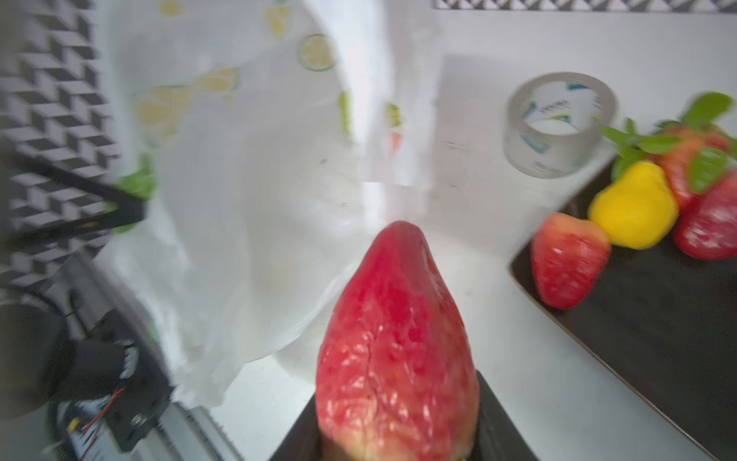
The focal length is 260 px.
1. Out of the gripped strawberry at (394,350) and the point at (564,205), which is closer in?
the gripped strawberry at (394,350)
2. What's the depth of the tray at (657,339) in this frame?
~20.2 centimeters
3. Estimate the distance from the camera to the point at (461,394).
~6.7 centimeters
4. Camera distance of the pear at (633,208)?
~20.2 centimeters
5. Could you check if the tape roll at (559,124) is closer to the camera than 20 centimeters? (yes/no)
no
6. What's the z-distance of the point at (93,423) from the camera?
~30.7 centimeters
